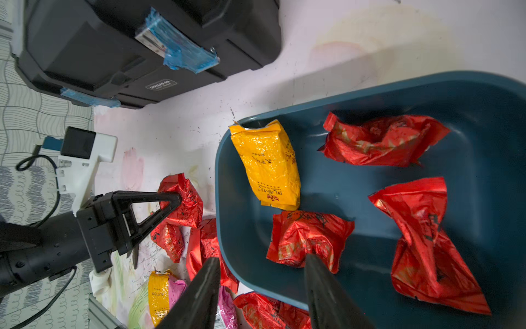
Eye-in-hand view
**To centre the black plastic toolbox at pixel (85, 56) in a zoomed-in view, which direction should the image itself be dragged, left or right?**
right

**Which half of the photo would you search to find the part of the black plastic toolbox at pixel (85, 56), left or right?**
left

